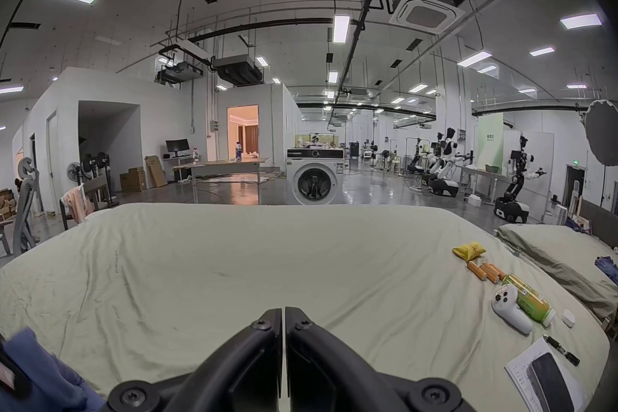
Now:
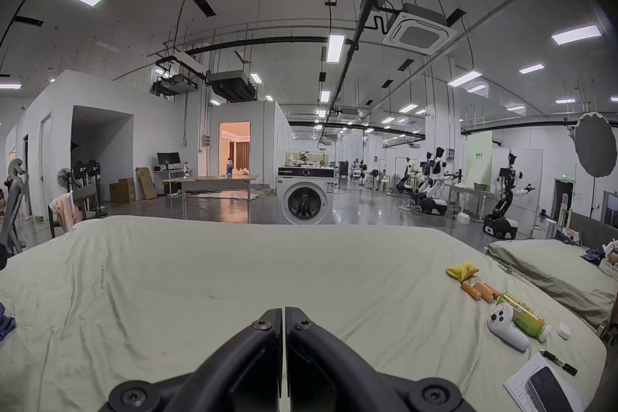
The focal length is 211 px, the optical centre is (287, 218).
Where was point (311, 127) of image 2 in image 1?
[320, 109]
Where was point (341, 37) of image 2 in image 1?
[347, 18]
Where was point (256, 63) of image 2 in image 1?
[261, 46]
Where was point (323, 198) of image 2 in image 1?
[333, 179]
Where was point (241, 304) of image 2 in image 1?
[250, 281]
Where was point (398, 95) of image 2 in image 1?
[407, 75]
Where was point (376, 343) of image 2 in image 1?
[379, 318]
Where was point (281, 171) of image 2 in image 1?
[290, 153]
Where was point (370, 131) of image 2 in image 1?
[380, 111]
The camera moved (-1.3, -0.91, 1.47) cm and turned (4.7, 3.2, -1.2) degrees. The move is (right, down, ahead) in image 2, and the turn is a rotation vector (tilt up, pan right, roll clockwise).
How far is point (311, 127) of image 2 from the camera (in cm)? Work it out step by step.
In image 1: (320, 109)
Lens distortion: too large to triangulate
Depth by eye ≈ 776.5 cm
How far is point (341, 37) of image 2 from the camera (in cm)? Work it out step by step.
In image 1: (347, 18)
Lens distortion: too large to triangulate
Depth by eye ≈ 293.4 cm
